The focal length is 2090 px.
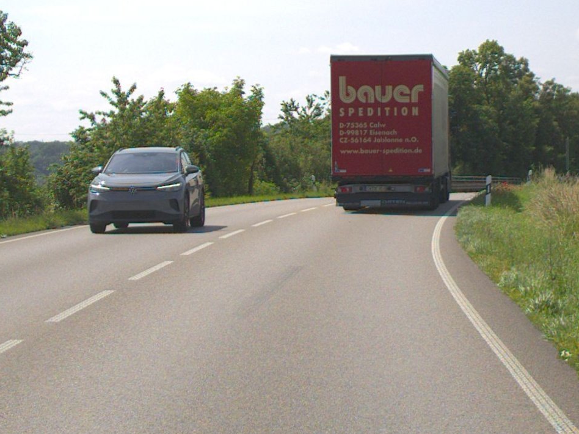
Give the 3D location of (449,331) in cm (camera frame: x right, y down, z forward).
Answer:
(134, 95, 1749)

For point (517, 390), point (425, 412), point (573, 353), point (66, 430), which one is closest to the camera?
point (66, 430)

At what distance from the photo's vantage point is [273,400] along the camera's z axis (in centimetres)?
1265

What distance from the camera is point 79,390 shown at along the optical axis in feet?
42.8

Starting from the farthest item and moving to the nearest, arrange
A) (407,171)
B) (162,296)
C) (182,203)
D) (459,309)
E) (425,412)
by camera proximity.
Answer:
(407,171) > (182,203) > (162,296) > (459,309) > (425,412)

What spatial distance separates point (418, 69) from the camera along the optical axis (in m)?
51.2

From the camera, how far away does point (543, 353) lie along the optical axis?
616 inches

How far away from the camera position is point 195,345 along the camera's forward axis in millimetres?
16068

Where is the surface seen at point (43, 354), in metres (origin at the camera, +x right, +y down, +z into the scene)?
(-1.79, 1.00, 15.24)

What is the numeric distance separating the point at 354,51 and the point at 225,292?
98.2 feet

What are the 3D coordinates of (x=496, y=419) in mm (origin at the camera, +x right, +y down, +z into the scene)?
(1161, 1133, 11792)

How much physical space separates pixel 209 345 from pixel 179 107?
59.0 meters

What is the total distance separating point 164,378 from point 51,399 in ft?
4.52

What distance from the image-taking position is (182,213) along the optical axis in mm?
40041

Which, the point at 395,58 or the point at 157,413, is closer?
the point at 157,413

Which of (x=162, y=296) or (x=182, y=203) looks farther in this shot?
(x=182, y=203)

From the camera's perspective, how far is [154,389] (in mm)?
13084

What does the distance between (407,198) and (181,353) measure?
36187 millimetres

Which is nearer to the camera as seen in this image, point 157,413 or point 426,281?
point 157,413

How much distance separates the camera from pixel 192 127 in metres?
74.6

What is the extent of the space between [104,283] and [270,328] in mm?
5799

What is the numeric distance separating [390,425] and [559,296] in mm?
8019

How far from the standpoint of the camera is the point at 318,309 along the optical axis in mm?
19609
